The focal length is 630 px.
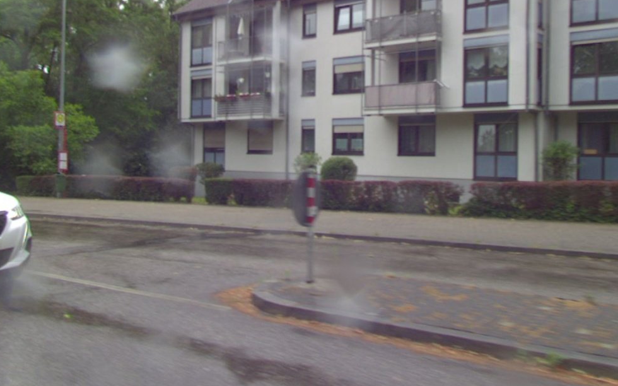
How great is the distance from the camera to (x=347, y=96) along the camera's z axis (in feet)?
91.9

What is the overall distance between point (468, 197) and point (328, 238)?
533 centimetres

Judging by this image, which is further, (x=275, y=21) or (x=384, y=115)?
(x=275, y=21)

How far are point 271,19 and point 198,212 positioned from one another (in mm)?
14588

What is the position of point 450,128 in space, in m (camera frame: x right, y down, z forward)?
(5.59, -2.51, 25.00)

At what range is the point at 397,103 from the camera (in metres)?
24.8

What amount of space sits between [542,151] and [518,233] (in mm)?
11886

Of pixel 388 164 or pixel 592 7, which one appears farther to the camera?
pixel 388 164

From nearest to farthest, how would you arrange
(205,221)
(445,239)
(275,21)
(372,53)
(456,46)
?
(445,239) → (205,221) → (456,46) → (372,53) → (275,21)

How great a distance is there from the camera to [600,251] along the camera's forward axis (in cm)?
1033

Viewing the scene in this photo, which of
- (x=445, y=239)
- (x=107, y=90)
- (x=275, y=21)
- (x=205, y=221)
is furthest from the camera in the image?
(x=107, y=90)

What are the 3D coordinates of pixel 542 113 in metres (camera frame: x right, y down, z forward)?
(8.36, -2.79, 22.78)

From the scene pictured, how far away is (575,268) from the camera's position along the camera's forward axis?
1470cm

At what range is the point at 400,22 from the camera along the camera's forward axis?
24589 mm

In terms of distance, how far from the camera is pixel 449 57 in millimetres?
23825

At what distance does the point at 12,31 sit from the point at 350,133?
18872mm

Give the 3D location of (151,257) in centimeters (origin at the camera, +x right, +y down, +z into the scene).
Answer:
(-557, 218, 2218)

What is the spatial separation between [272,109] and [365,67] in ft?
16.2

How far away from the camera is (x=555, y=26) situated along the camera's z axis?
73.2 ft

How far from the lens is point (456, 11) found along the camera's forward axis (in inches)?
927

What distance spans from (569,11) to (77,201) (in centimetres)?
1868

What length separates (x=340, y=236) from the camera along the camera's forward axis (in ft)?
41.3

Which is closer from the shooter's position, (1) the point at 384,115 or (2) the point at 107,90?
(1) the point at 384,115
